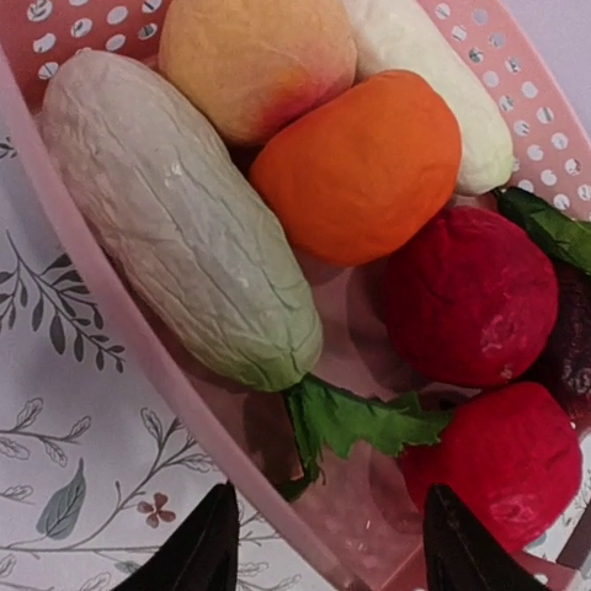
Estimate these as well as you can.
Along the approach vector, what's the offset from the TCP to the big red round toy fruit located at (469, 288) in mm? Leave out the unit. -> 61
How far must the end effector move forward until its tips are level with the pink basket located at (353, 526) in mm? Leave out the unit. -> 44
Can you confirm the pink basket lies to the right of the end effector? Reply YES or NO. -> YES
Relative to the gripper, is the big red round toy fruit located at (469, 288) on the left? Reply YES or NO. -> NO
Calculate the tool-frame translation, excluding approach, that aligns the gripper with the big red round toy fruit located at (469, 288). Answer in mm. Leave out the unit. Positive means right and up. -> [46, 29]
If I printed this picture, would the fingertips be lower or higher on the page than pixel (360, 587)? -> higher
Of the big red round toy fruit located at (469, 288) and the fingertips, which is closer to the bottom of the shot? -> the fingertips
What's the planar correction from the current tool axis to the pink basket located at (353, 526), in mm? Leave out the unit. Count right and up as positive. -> [10, -80]
